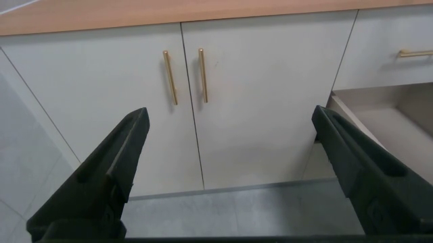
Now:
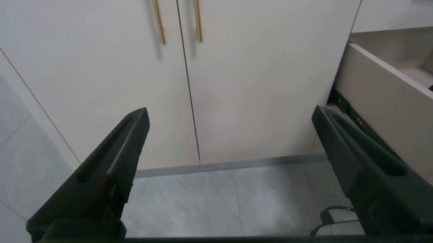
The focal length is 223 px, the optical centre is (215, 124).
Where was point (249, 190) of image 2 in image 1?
[248, 212]
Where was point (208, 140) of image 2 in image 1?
[211, 171]
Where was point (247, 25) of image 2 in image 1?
[245, 87]
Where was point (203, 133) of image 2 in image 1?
[207, 166]
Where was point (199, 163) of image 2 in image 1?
[202, 187]
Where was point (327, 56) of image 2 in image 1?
[313, 106]
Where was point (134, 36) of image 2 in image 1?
[150, 97]
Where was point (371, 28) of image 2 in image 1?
[349, 85]
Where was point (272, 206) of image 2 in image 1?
[267, 226]
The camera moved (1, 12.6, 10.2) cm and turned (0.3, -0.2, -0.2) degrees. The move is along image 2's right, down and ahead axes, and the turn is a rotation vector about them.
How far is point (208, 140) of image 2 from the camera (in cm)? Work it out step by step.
In image 1: (211, 171)
Lens distortion: small
With the camera's turn undone = (211, 171) rotated by (-0.3, 0.2, 0.2) degrees = (212, 172)
Shift in y = 172 - 140 = 32 px
Pixels from centre = 172 - 124 = 48 px
Depth = (focal length · move down - pixels from centre · move ahead) / shift = (223 · 12.6 - 48 · 10.2) / 32 = (2809.8 - 489.6) / 32 = 2320.2 / 32 = 72.5 cm
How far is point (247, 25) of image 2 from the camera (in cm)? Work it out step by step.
In image 1: (245, 87)
Lens distortion: small
With the camera's turn undone = (245, 87) rotated by (-0.3, 0.2, 0.2) degrees = (246, 88)
Shift in y = 88 - 25 = 63 px
Pixels from centre = 88 - 124 = -36 px
Depth = (focal length · move down - pixels from centre · move ahead) / shift = (223 · 12.6 - (-36) · 10.2) / 63 = (2809.8 - (-367.2)) / 63 = 3177 / 63 = 50.4 cm
